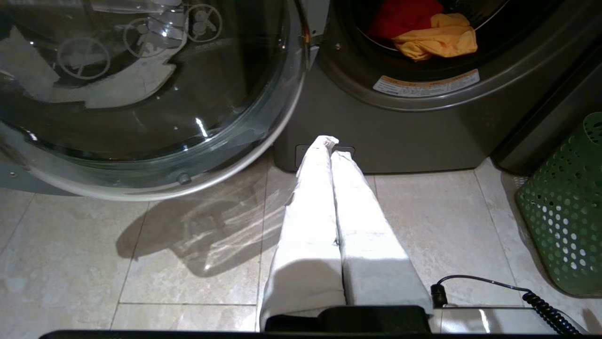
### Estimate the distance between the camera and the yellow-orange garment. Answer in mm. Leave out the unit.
691

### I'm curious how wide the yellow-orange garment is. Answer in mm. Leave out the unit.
90

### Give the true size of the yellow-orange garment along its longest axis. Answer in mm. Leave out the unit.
178

